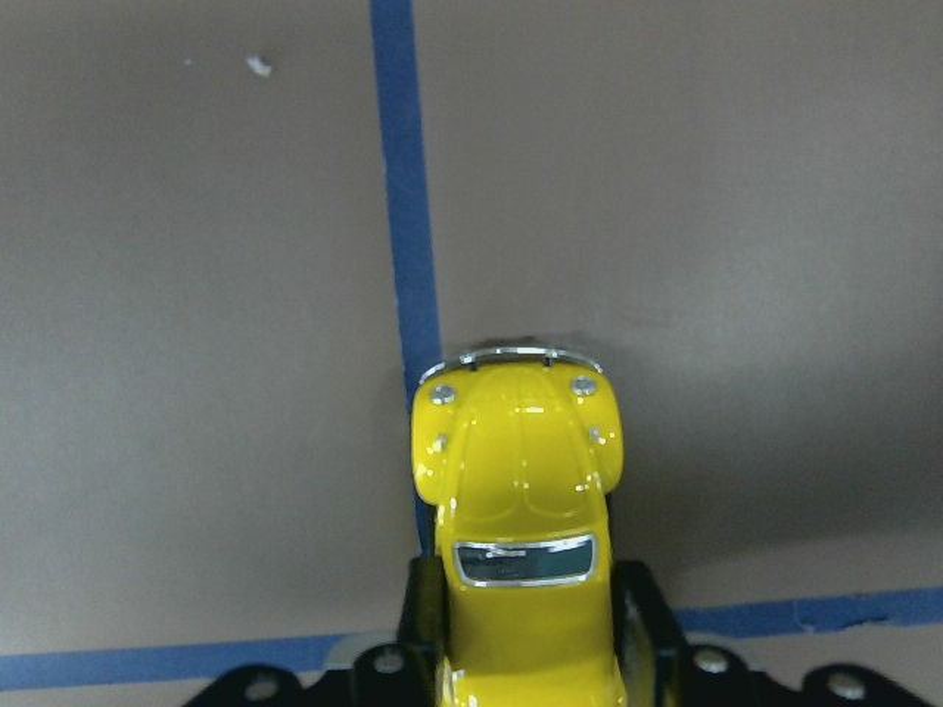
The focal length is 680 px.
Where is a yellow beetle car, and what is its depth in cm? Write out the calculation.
Pixel: (516, 423)
Edge pixels: (436, 528), (608, 526)
Size in the image = √((608 - 436)² + (528 - 526)²) = 172 px
True size ≈ 3.6 cm
Distance = focal length × true size / size in the image = 680 × 3.6 / 172 = 14.2 cm
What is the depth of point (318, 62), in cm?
15.9
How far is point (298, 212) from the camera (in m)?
0.164
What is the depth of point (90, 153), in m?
0.163
